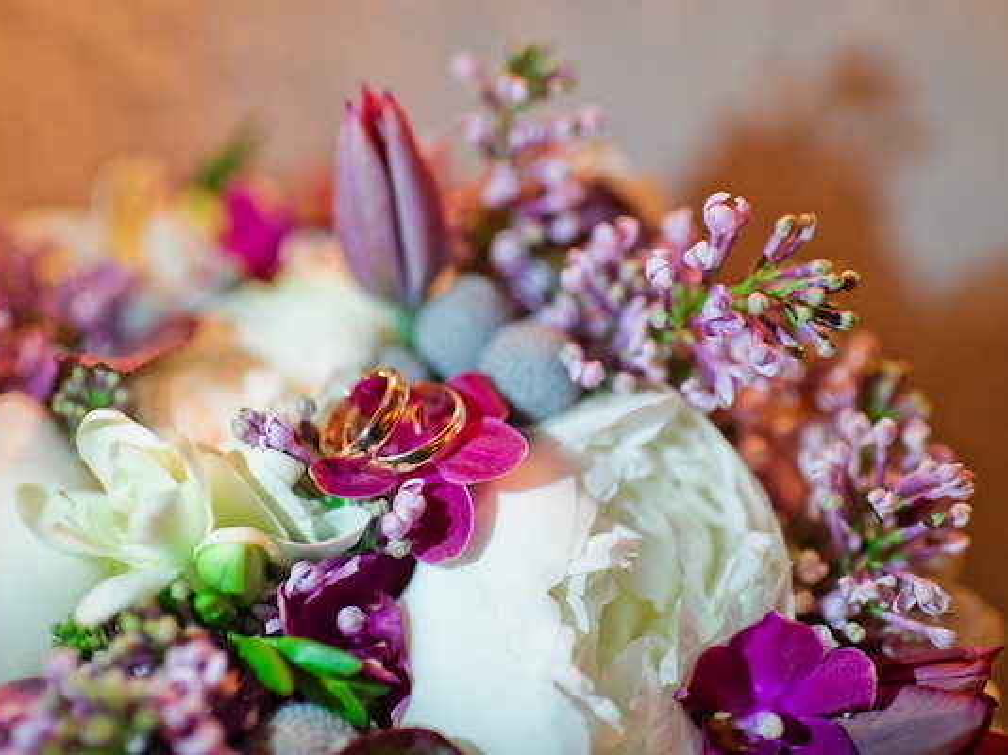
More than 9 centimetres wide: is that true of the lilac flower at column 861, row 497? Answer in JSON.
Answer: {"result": false}
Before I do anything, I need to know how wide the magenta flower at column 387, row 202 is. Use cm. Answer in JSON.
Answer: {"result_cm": 2.4}
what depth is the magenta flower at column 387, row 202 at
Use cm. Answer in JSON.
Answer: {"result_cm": 37.1}
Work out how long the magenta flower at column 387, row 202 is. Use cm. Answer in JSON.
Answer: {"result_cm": 5.0}
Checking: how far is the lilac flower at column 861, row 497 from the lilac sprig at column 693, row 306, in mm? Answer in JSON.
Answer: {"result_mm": 55}
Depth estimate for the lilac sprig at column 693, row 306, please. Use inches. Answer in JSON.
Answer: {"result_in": 13.7}
